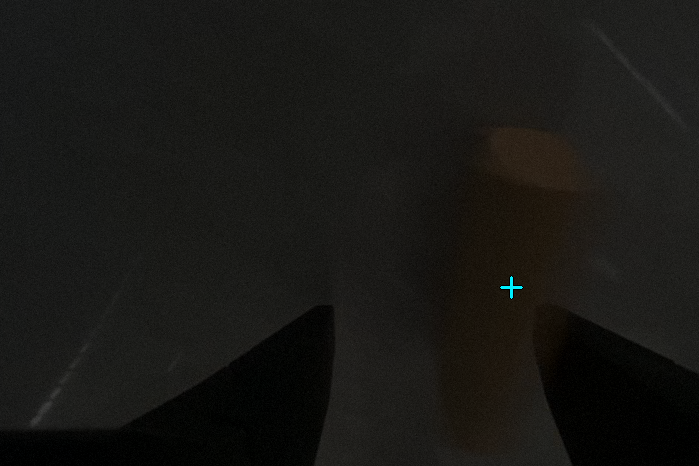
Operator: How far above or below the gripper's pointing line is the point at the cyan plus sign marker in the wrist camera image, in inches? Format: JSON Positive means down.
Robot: {"down_in": -0.3}
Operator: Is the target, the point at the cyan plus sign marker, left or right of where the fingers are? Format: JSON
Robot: {"estimate": "right"}
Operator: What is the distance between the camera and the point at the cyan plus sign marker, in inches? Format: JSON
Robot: {"estimate_in": 4.3}
